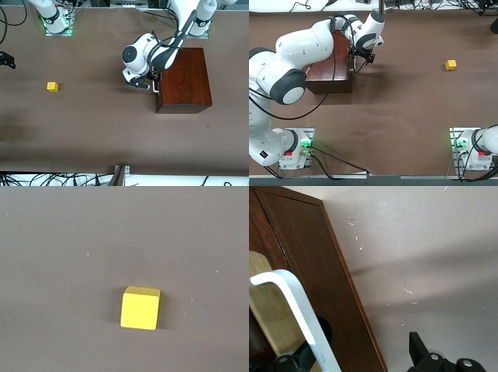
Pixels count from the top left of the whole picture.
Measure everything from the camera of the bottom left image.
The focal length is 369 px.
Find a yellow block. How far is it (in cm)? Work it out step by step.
Position in the image: (140, 308)
Opposite edges: (137, 328), (142, 286)
Size in the image = sqrt((142 - 137)**2 + (328 - 286)**2) = 42 px
Actual size ~ 6.2 cm
Depth = focal length * actual size / size in the image = 369 * 6.2 / 42 = 54.5 cm
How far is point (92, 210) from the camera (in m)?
0.536
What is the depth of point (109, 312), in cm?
56.6
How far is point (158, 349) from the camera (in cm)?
57.7
